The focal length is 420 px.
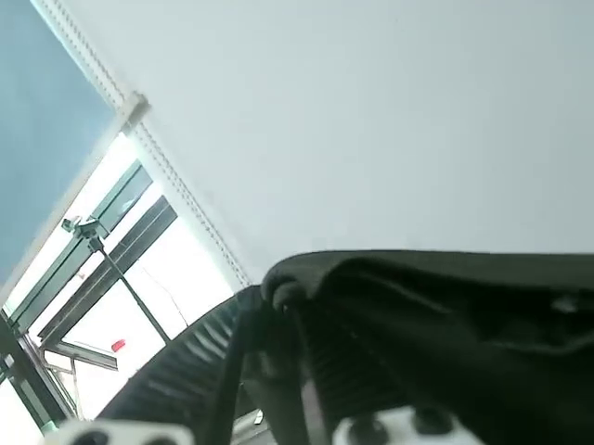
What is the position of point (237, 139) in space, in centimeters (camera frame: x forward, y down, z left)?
(63.9, -12.8, 8.9)

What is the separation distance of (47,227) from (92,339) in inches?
19.62

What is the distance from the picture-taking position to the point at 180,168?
2.276ft

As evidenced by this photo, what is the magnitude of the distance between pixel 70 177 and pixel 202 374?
1062 millimetres

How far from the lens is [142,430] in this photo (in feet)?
0.233

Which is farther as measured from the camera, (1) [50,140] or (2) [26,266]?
(2) [26,266]

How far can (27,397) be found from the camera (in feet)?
4.041

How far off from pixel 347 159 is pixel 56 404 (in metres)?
1.181

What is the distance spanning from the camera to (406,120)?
0.532 m

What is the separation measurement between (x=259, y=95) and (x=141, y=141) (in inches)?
9.31

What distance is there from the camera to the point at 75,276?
4.196ft

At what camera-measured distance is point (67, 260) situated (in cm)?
124.7

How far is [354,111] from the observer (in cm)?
55.7

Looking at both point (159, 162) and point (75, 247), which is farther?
point (75, 247)

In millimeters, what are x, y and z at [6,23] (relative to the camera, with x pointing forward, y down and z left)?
(976, -470, 680)

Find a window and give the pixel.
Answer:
(111, 307)

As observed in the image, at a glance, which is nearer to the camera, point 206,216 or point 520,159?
point 520,159

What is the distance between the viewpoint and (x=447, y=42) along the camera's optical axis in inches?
19.53
